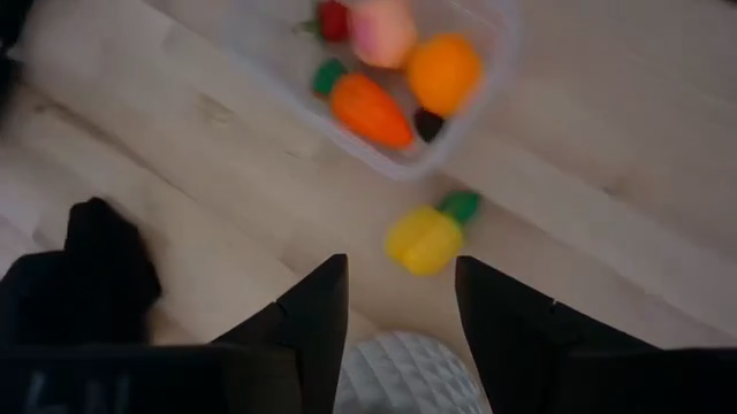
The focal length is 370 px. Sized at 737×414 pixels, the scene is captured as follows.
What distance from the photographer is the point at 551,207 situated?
27.6 cm

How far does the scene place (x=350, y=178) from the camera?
0.309 metres

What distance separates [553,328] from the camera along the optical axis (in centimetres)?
6.4

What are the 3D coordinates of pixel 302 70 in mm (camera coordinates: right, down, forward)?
(-59, -120, 319)

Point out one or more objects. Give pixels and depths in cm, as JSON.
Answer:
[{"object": "orange carrot", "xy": [369, 109], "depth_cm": 26.9}, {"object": "orange ball", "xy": [443, 71], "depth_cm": 24.3}]

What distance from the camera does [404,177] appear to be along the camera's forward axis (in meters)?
0.299

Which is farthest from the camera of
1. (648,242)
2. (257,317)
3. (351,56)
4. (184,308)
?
(184,308)

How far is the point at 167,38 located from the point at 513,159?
1.093 ft

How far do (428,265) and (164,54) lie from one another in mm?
315

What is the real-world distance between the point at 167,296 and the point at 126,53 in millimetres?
241

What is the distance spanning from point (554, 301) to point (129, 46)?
0.436 m

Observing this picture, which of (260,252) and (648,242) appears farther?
(260,252)

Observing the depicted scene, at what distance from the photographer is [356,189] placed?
30.8 centimetres

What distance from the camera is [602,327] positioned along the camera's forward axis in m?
0.064

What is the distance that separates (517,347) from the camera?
0.235 feet

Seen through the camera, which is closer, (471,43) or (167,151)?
(471,43)

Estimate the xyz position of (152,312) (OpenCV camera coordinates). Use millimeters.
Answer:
(-209, 97, 352)

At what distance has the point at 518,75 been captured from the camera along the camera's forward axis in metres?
0.281
